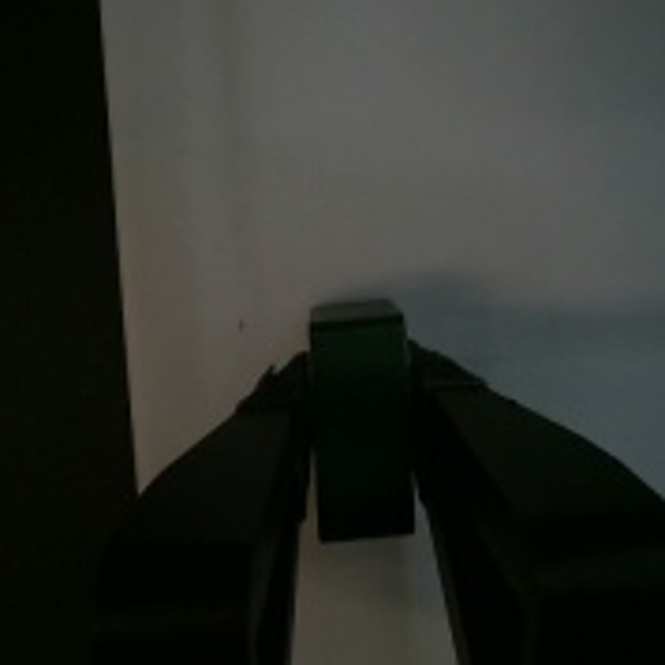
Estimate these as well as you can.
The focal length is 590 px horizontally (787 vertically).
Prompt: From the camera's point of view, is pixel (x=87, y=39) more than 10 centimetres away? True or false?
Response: True

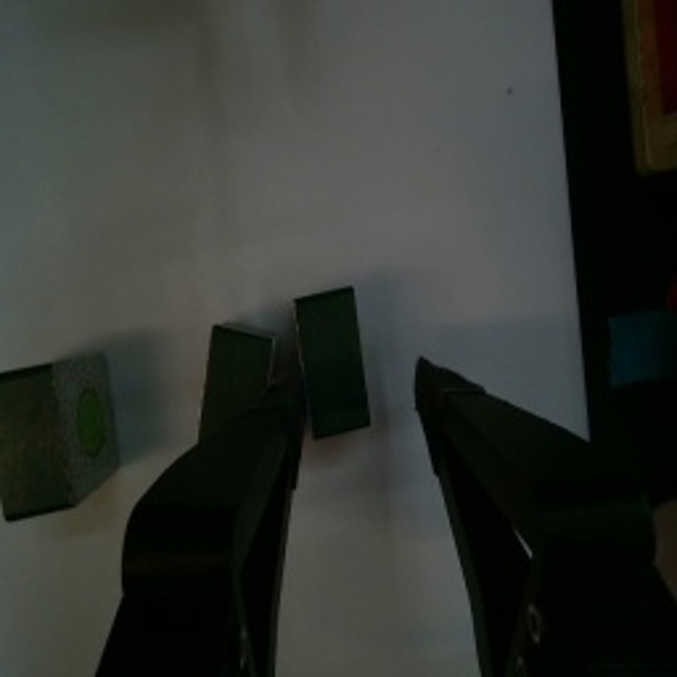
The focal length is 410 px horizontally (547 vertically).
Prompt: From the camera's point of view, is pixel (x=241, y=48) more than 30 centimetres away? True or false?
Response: False

